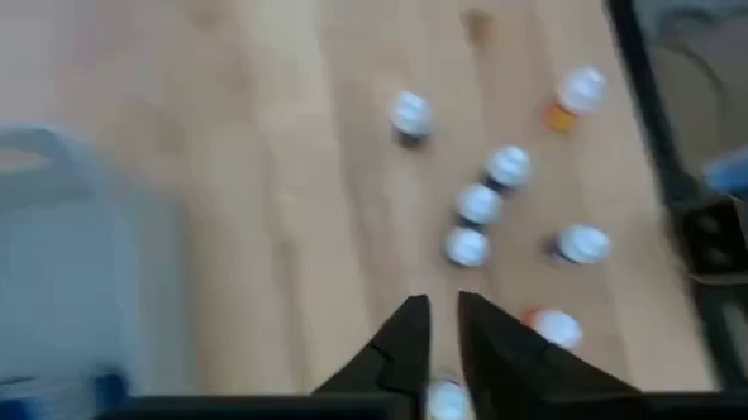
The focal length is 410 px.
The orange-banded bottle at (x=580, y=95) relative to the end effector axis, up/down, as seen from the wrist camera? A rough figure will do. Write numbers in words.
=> up by two inches
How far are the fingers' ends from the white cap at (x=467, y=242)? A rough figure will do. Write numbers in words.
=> three inches
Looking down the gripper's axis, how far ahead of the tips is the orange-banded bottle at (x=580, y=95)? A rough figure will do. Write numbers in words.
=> five inches
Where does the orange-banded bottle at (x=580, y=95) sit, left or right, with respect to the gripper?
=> right
